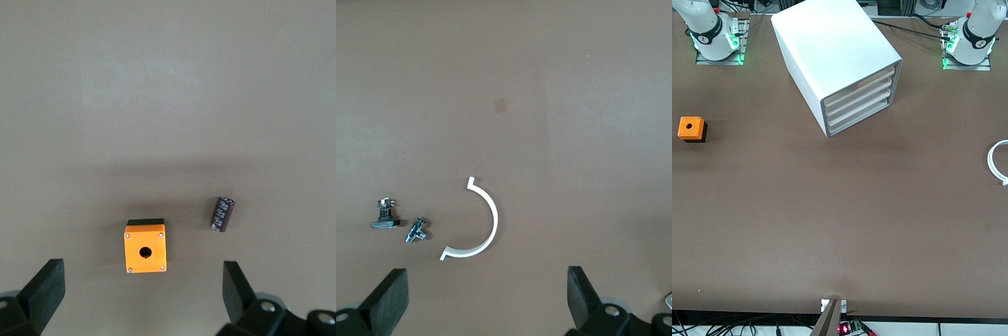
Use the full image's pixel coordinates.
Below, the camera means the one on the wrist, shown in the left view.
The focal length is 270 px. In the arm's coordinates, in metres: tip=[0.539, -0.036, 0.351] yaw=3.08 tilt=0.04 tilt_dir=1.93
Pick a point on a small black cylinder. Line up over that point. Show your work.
Small black cylinder: at (222, 213)
Where the gripper would land: (153, 171)
Gap right in the image ~ 0.128 m
Gap up in the image ~ -0.076 m
Image right, in the arm's axes = (cos(yaw), sin(yaw)) = (cos(3.08), sin(3.08)) = (-0.998, 0.062)
Image up, in the arm's axes = (-sin(yaw), cos(yaw)) = (-0.062, -0.998)
Move = gap right * image right + gap up * image up = 0.128 * (-0.998, 0.062) + (-0.076) * (-0.062, -0.998) = (-0.123, 0.084) m
Target = tip + move = (0.539, -0.036) + (-0.123, 0.084) = (0.416, 0.048) m
Distance to move = sqrt((-0.123)**2 + 0.084**2) = 0.149 m
Lined up already (within 0.02 m)? 0.149 >= 0.02, so no
